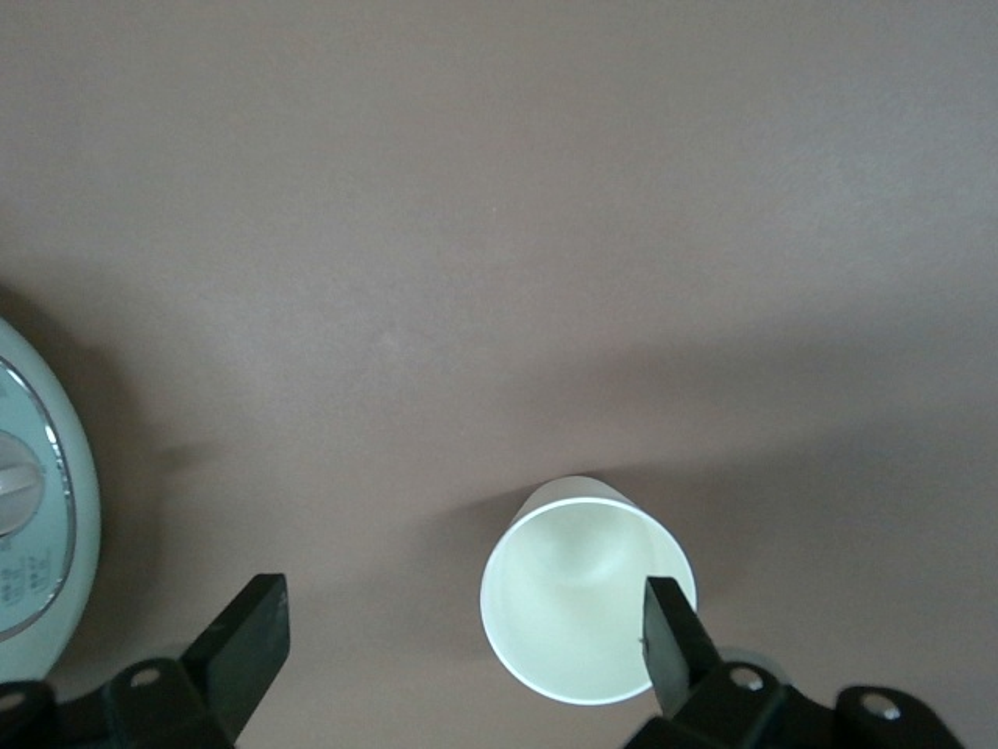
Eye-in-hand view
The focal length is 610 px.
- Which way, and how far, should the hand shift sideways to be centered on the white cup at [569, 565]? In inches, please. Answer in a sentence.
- To be in line with the white cup at [569, 565], the fingertips should slide 1.7 in right.
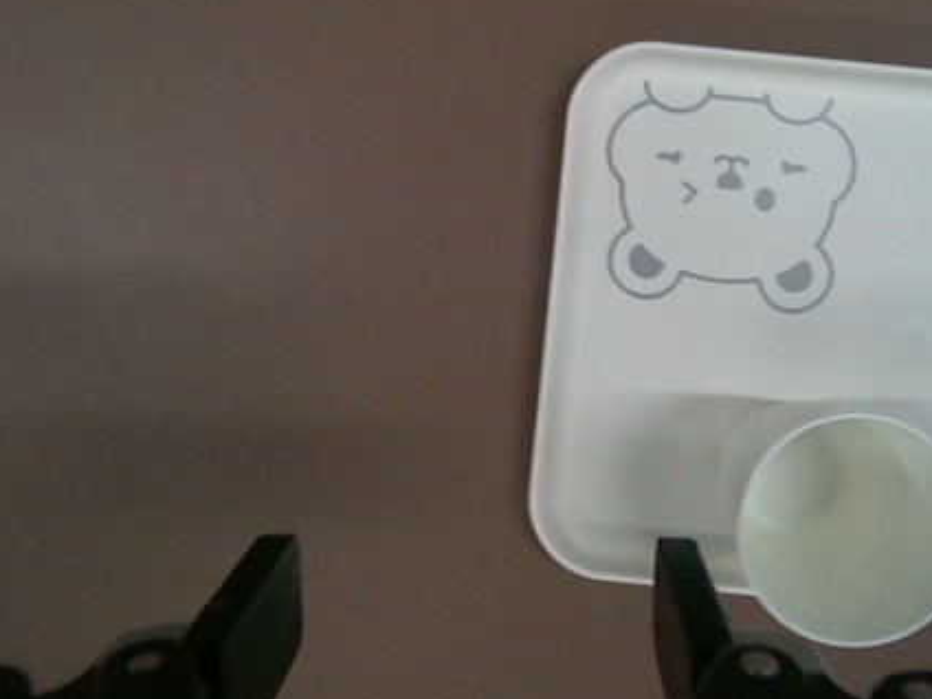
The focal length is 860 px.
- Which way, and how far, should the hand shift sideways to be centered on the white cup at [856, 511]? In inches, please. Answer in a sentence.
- To be in line with the white cup at [856, 511], the fingertips should slide 5.8 in right.
